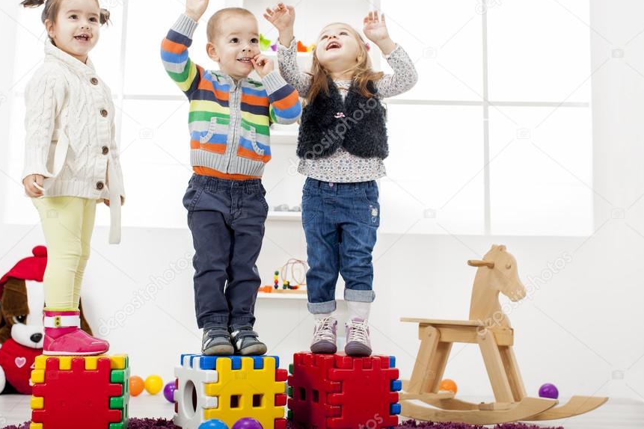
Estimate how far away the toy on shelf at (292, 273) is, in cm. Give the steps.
Edges: (274, 273), (306, 273)
True size ≈ 14.8 cm
Apparent size = 306 − 274 = 32 px
Focal length ≈ 710 px
Depth = focal length × true size ÷ apparent size = 710 × 14.8 ÷ 32 = 328.4 cm
